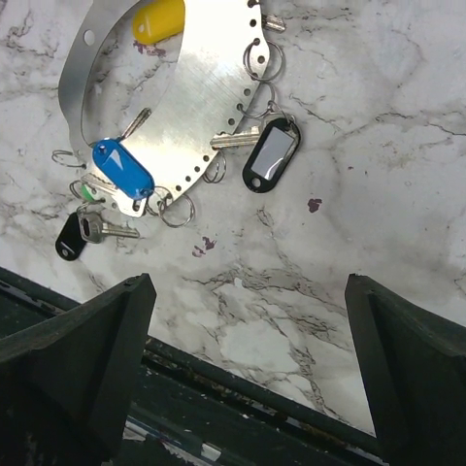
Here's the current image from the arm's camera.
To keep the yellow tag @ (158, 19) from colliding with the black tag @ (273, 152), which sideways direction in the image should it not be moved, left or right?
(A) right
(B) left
(A) right
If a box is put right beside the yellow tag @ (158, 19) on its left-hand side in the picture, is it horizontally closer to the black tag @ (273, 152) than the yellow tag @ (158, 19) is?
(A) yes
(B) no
(B) no
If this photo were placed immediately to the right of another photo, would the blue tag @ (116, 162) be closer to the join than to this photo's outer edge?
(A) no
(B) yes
(B) yes
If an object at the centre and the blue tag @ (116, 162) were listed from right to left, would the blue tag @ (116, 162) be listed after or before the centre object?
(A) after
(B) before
(A) after
